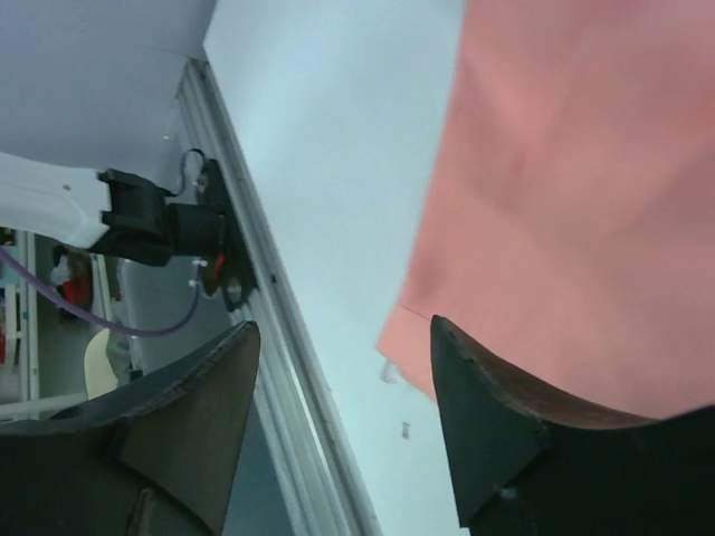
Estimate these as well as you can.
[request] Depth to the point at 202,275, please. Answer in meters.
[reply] 0.597
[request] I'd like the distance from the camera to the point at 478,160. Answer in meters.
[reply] 0.271
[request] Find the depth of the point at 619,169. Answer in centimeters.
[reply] 20.8
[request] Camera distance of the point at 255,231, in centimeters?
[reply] 50.9
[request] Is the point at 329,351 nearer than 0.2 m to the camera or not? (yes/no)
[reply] No
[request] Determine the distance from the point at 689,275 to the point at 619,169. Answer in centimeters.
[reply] 5.6
